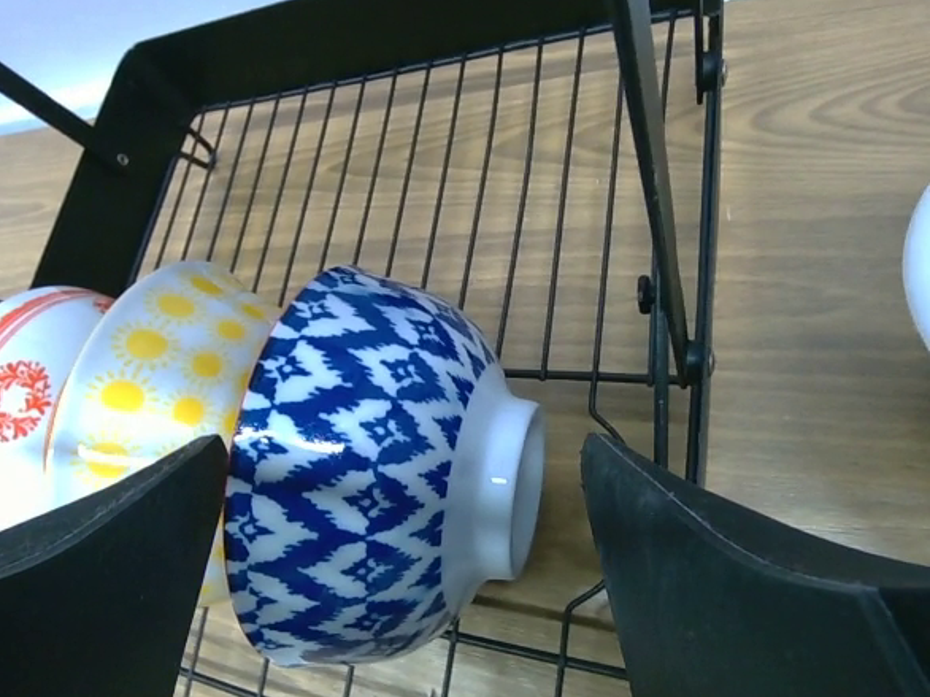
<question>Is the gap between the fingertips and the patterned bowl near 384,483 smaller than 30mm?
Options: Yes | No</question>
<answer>Yes</answer>
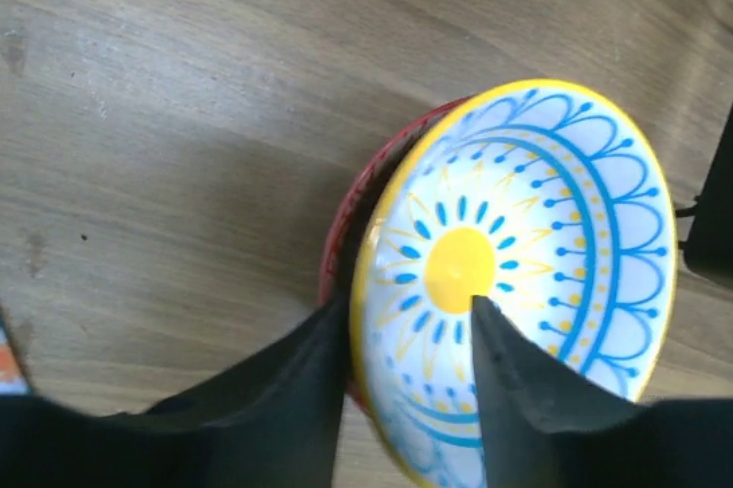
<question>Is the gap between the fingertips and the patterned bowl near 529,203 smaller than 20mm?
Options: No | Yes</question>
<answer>No</answer>
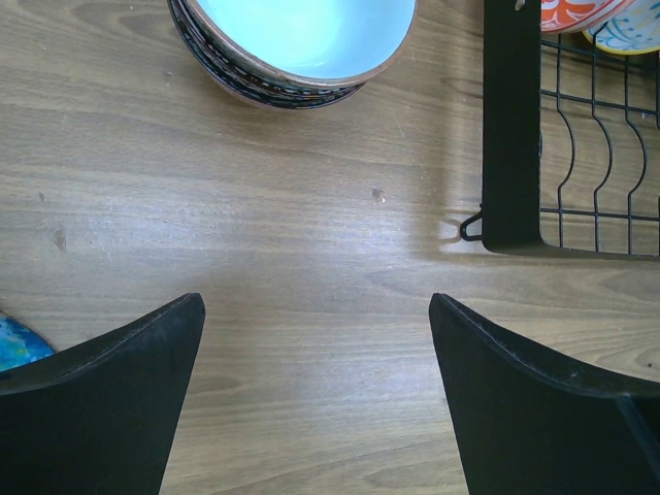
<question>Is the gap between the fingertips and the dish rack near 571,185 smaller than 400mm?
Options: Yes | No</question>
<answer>Yes</answer>
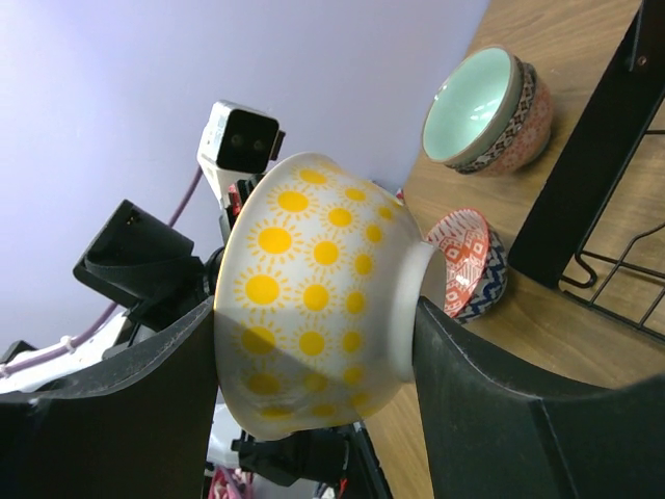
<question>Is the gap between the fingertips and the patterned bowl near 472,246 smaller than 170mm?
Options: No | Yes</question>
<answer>No</answer>
